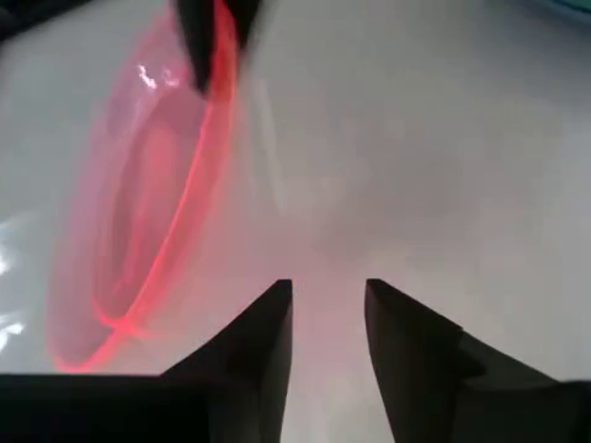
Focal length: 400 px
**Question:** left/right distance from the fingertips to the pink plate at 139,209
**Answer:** left: 12.0 cm

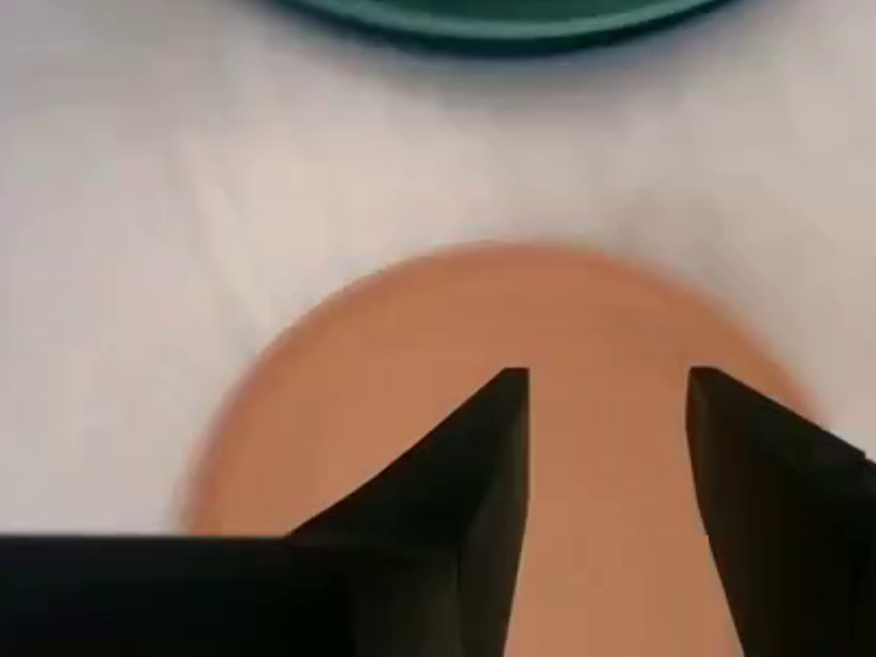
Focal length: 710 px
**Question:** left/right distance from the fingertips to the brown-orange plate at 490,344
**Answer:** left: 2.5 cm

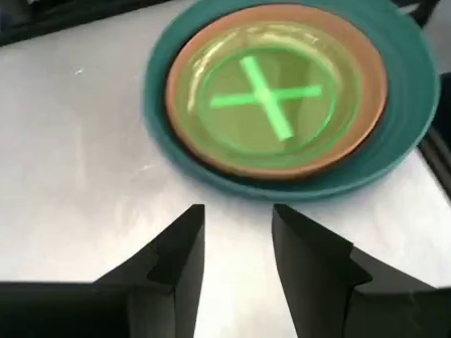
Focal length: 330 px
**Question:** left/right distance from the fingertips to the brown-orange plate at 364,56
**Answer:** right: 12.4 cm

